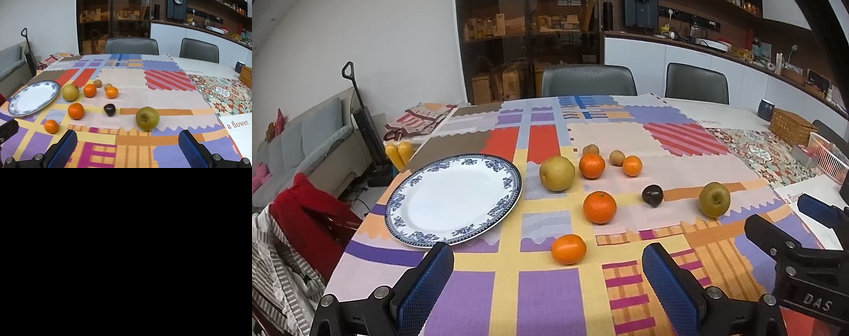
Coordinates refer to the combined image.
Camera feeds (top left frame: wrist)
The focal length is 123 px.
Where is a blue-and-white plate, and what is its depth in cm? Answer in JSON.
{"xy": [34, 97], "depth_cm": 33.3}
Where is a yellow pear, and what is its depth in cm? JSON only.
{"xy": [70, 92], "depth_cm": 30.9}
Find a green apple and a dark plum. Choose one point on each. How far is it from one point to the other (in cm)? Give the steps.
Green apple: at (147, 118), depth ≈ 23.2 cm
Dark plum: at (109, 109), depth ≈ 27.6 cm
Offset in the image plane ≈ 8.0 cm
Depth offset = 27.6 - 23.2 = 4.4 cm
Total distance = sqrt(offset in the image plane^2 + depth offset^2) = sqrt(8.0^2 + 4.4^2) = 9.1 cm
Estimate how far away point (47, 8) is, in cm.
120.7
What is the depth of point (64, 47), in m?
1.585
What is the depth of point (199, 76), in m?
0.509
